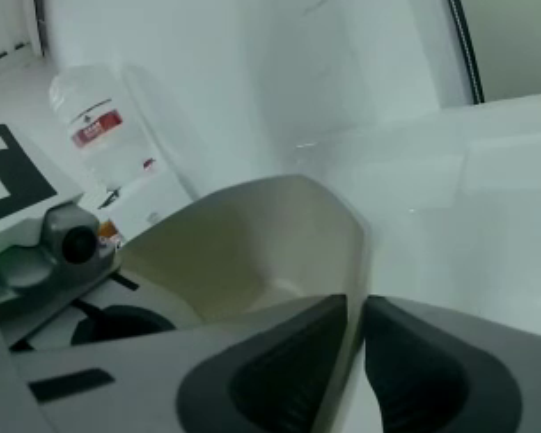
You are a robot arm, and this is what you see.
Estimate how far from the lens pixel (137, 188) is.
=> Close to 37.7 in.
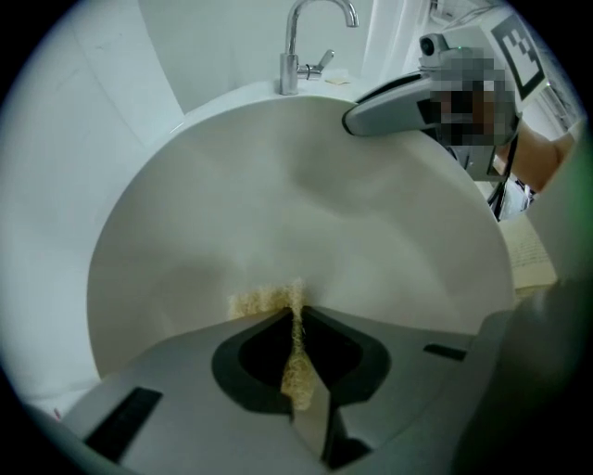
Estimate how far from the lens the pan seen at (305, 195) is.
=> Close to 5.9 in.
